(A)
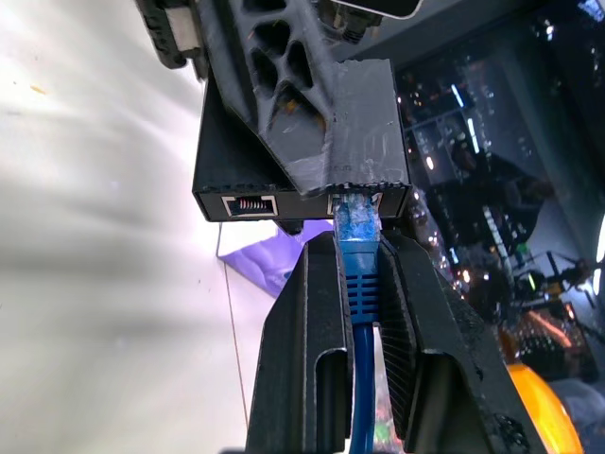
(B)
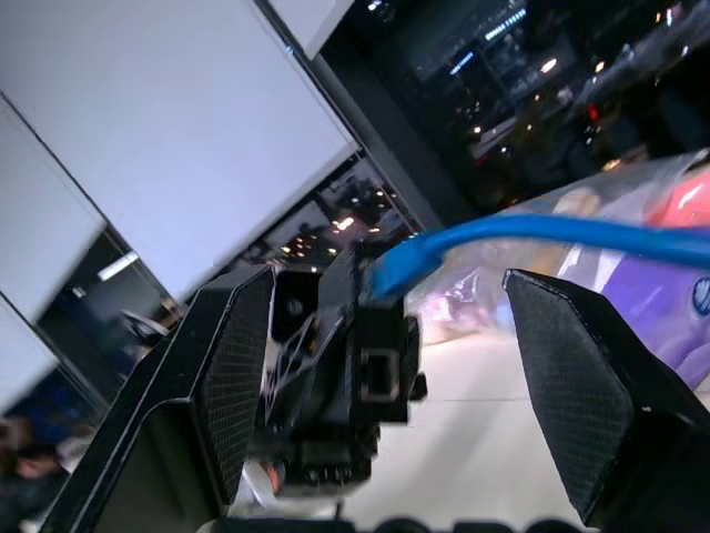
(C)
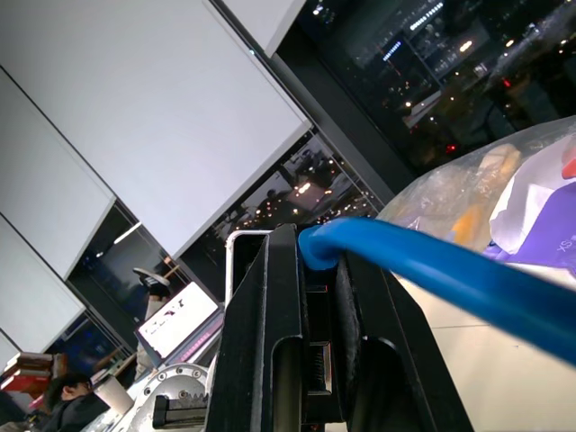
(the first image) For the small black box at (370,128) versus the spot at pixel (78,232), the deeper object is the spot at pixel (78,232).
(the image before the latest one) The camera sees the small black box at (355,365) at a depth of thirteen centimetres.
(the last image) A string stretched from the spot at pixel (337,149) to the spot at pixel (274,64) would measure thirty-three centimetres.
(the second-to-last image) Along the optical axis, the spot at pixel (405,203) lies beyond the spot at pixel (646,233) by one hundred one centimetres.
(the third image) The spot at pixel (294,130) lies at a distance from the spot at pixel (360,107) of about twenty-four centimetres.
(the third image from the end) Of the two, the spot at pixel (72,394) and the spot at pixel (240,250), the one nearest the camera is the spot at pixel (72,394).
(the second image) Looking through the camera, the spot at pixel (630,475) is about six centimetres away.
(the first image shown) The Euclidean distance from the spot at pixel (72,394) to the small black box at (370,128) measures eighteen centimetres.
